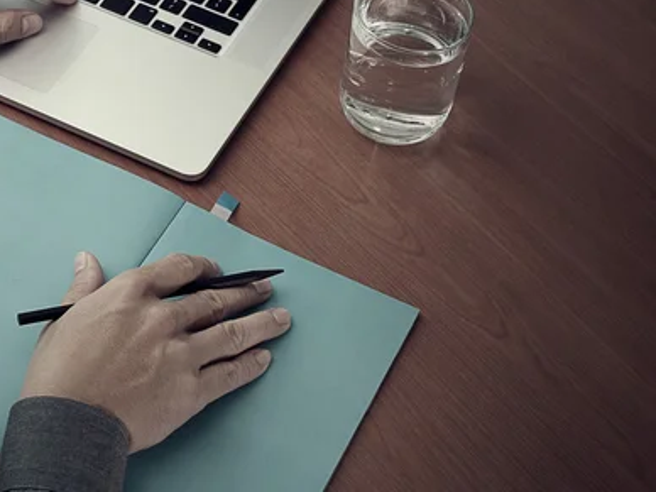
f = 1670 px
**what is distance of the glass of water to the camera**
Around 114.1cm

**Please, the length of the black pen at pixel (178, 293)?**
Around 17.2cm

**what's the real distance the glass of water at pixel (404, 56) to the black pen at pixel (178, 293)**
Around 23.0cm

